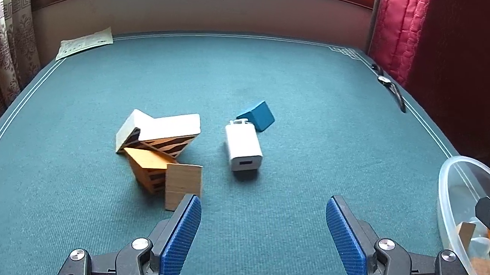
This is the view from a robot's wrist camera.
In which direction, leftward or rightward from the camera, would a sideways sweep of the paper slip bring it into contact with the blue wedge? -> Rightward
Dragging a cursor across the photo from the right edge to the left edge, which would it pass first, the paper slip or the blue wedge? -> The blue wedge
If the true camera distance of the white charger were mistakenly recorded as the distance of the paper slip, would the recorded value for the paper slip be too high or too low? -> Too low
